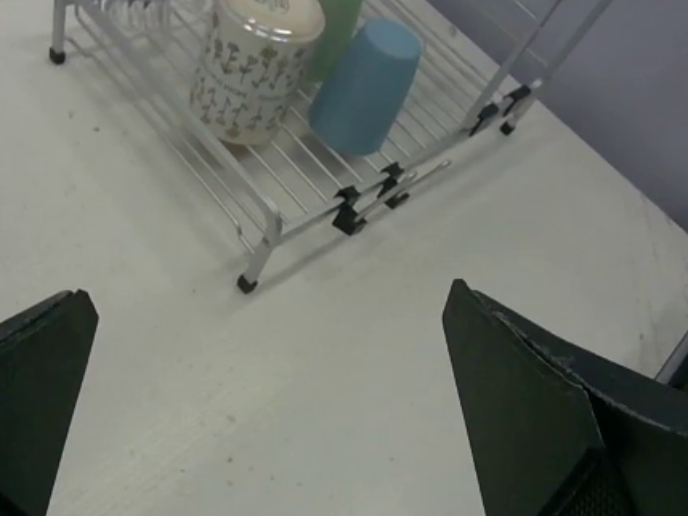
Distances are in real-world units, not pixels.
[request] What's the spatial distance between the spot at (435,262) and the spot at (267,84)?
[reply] 240 mm
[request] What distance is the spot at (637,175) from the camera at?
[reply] 851 mm
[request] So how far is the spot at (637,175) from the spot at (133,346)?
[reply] 696 mm
